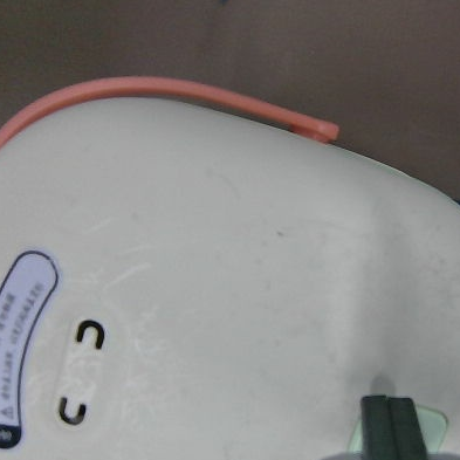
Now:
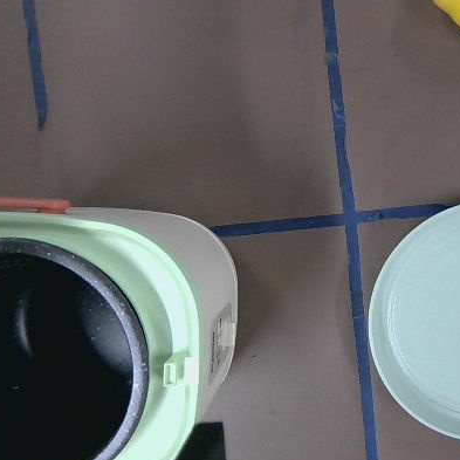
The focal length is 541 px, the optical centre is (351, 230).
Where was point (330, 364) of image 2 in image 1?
out of view
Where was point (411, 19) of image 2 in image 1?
out of view
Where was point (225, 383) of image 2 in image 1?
hidden
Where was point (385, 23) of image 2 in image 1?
out of view
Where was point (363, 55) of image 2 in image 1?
out of view
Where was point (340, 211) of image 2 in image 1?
out of view
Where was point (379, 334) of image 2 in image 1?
out of view
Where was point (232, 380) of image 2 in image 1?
hidden
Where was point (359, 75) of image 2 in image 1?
out of view
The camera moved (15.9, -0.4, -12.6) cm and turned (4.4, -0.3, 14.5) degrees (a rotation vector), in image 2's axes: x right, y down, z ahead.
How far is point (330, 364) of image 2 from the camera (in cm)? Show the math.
Match in image 1: out of view, so can't triangulate
Estimated depth: about 47.3 cm
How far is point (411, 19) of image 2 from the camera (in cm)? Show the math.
Match in image 1: out of view, so can't triangulate
Estimated depth: about 44.4 cm
